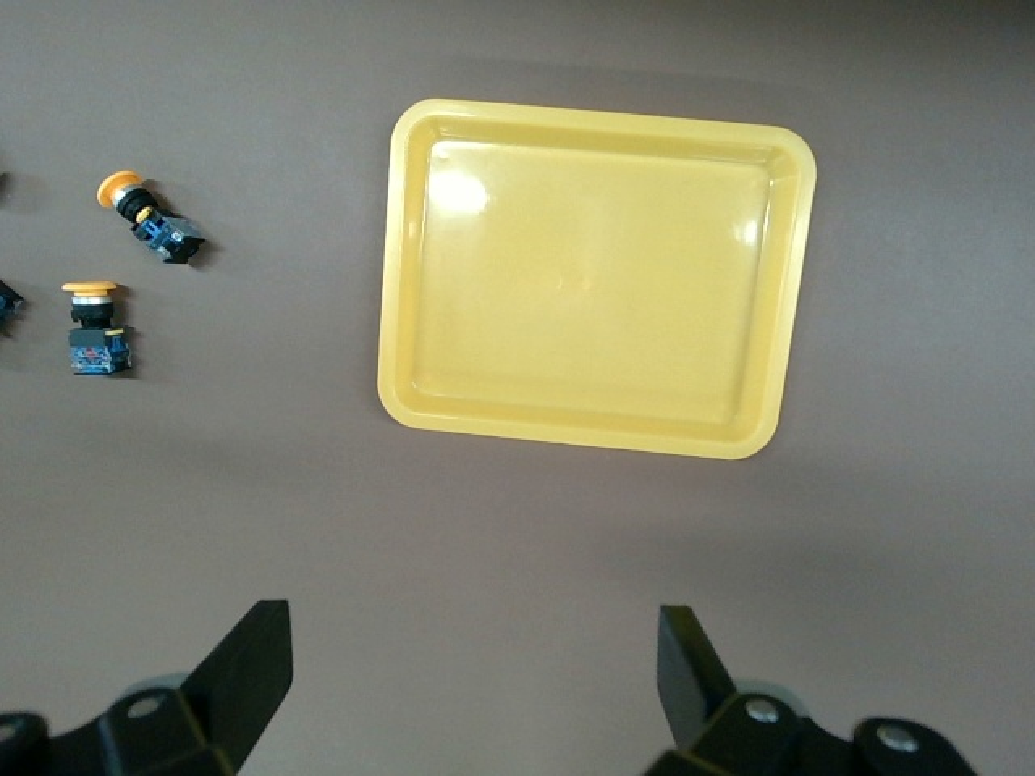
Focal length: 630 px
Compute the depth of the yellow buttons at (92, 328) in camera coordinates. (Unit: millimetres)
Roughly 535 mm from the viewpoint.

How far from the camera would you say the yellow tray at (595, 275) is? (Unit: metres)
It's about 0.530 m away.

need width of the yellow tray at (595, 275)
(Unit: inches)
Looks like 13.2 in.

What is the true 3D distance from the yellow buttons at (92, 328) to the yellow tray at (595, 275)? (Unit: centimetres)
~43.5 cm

